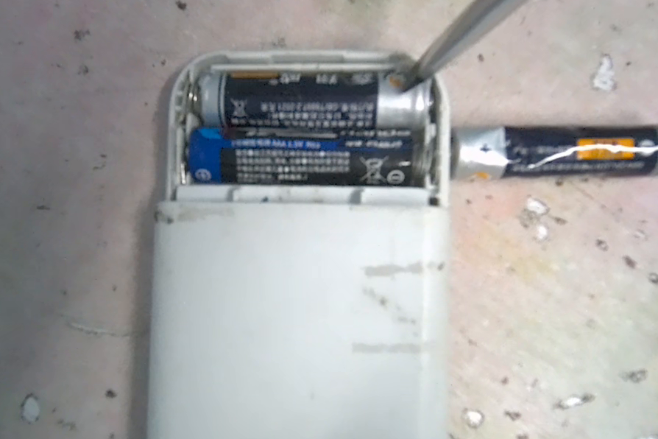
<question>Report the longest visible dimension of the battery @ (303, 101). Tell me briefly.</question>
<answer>Somewhere around 0.044 m.</answer>
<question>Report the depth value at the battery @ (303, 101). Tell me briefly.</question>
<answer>0.092 m, roughly.</answer>
